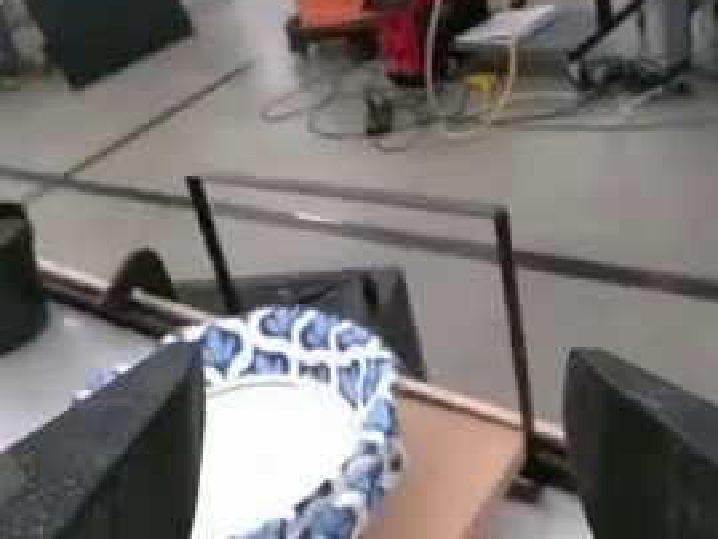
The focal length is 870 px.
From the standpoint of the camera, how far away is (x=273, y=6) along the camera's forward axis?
491.8 centimetres

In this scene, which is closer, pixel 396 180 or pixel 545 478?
pixel 545 478

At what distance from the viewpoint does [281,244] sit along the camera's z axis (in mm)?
2565

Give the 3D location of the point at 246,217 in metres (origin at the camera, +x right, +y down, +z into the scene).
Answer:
(-0.353, -0.164, 2.676)

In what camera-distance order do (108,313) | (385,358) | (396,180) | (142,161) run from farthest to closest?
(142,161) > (396,180) > (108,313) > (385,358)

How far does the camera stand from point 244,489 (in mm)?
433

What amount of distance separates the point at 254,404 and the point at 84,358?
0.28 metres

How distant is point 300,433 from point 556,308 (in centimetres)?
164.9

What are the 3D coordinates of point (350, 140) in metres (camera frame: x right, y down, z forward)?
(-0.032, -0.476, 3.137)

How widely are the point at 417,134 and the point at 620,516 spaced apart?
3002mm

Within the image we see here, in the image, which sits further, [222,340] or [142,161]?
[142,161]

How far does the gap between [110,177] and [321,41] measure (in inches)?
49.15

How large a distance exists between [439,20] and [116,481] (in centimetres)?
348.0

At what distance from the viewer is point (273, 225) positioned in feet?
8.79

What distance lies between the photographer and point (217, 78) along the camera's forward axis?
4118 mm

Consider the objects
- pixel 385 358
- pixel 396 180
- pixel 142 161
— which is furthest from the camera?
pixel 142 161

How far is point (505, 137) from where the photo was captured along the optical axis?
2.86 meters

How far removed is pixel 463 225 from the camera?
2.45m

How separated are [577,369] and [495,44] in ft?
11.08

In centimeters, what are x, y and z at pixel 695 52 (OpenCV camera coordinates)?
(111.8, -72.7, 288.2)

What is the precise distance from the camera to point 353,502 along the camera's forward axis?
367 millimetres

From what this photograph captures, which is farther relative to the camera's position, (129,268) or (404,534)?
(129,268)

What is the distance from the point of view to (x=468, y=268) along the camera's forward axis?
224.8 centimetres
